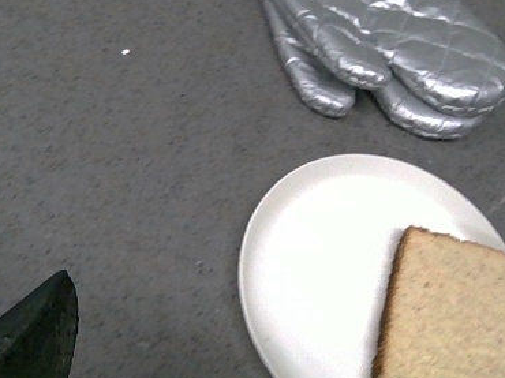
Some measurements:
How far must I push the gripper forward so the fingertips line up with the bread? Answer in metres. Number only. 0.15
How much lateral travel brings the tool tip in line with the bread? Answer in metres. right 0.11
